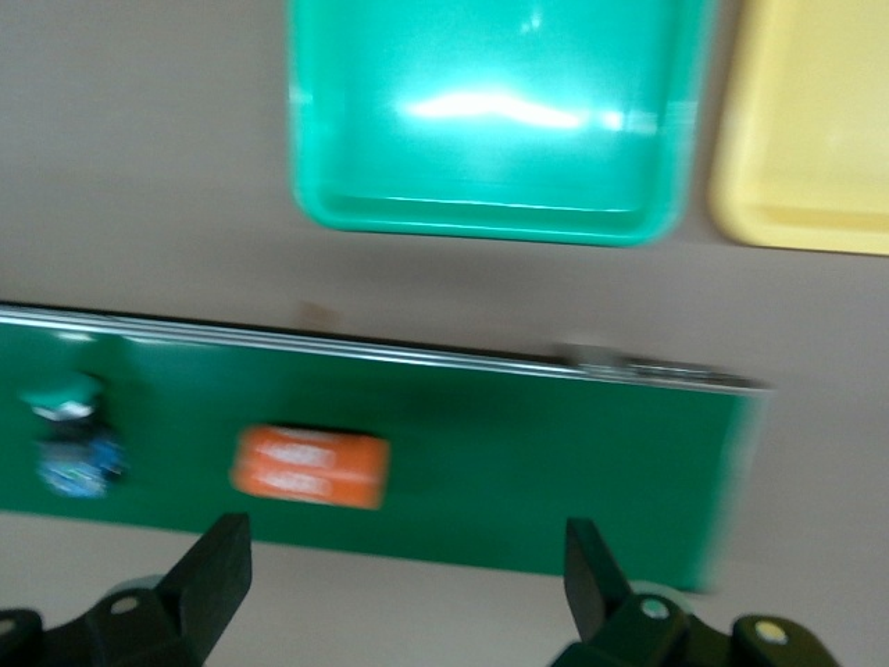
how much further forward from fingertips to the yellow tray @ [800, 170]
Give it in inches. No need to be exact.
8 in
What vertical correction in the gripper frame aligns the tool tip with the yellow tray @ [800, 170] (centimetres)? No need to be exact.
up: 15 cm
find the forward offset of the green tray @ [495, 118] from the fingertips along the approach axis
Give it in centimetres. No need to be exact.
22 cm
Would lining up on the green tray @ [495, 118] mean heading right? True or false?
true
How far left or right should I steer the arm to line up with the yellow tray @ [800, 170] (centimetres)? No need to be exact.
right: 25 cm
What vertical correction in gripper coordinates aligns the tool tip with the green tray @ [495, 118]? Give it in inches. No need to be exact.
up: 7 in
